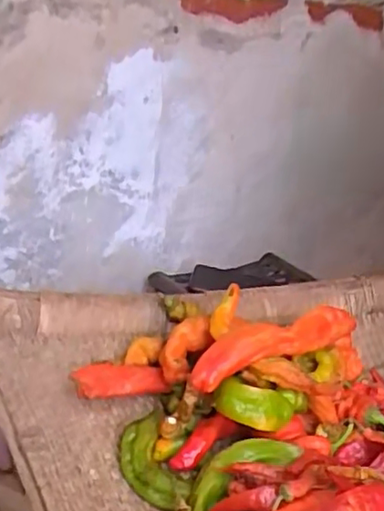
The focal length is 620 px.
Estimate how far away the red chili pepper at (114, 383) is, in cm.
48.7
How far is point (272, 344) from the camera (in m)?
0.469
